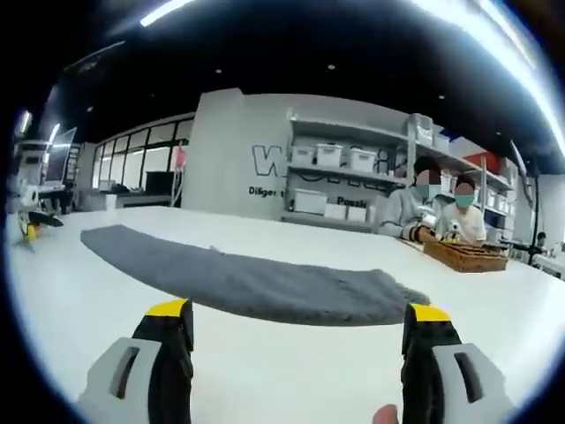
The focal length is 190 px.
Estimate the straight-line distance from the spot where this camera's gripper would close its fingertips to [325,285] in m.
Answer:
0.16

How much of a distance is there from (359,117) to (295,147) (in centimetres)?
129.9

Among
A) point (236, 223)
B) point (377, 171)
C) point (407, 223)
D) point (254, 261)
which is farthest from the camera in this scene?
point (377, 171)

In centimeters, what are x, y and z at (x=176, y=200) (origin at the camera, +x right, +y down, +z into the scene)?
(-197.8, -32.4, 275.1)

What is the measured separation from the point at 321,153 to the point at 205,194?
74.32 inches

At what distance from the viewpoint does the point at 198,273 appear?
251 mm

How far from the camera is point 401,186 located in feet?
7.67

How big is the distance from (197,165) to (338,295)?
9.927ft

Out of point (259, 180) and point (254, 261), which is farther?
point (259, 180)

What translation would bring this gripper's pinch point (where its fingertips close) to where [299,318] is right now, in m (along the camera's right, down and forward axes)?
(-0.002, 0.060, 0.069)

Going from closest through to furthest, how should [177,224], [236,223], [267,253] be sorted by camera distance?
[267,253] → [177,224] → [236,223]

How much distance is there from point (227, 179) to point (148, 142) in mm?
3028

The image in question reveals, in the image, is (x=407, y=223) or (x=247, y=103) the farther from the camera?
(x=247, y=103)

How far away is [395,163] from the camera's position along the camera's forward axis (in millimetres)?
2431

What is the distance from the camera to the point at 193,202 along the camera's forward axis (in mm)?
2713

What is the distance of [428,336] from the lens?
0.07m

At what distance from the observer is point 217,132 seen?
258.9 centimetres

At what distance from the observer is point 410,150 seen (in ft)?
5.91

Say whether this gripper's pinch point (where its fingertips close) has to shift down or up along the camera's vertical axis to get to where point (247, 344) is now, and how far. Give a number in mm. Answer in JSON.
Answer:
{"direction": "down", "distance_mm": 63}

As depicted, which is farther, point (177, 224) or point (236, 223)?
point (236, 223)

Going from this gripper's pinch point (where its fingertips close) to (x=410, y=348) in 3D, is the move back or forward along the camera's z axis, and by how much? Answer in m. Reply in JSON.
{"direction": "back", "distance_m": 0.062}

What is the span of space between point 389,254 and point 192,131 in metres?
3.25

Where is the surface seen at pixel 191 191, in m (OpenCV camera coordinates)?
(-1.622, -0.462, 2.682)

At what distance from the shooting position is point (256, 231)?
26.52 inches

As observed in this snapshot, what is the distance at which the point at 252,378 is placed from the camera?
105 millimetres

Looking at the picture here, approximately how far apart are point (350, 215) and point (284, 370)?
2263 mm

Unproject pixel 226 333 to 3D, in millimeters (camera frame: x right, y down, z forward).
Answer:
(-66, 114, 155)
